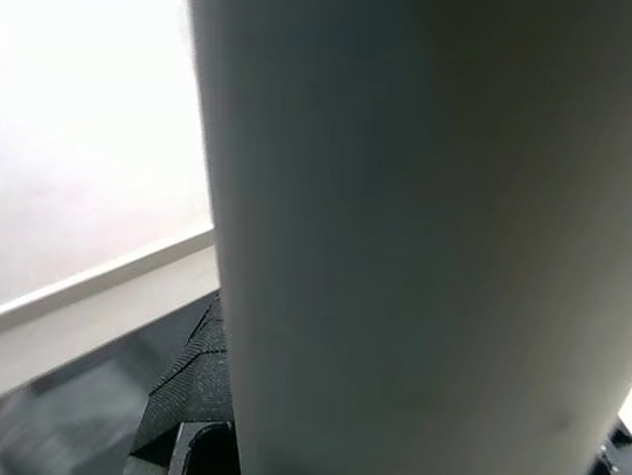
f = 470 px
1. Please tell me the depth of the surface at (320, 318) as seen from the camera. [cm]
4.6
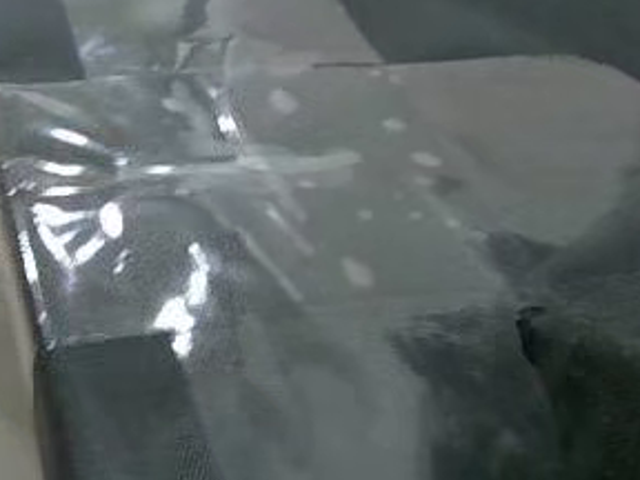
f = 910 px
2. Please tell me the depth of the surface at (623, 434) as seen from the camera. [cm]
8.8
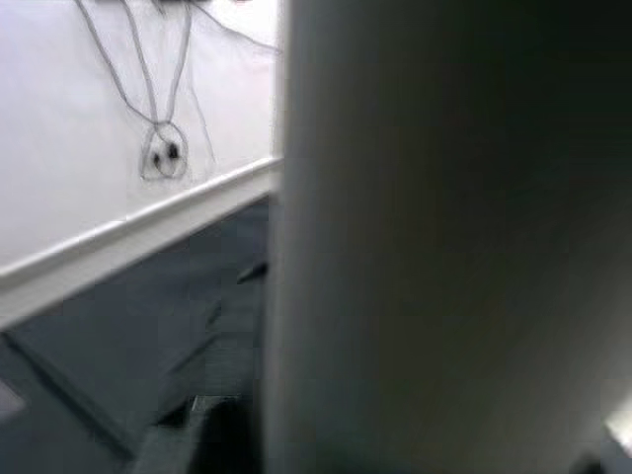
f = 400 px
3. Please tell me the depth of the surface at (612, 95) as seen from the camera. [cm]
3.7
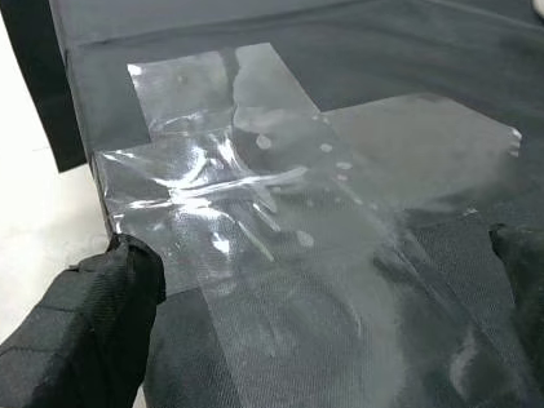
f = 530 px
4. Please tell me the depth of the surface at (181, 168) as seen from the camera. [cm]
16.7
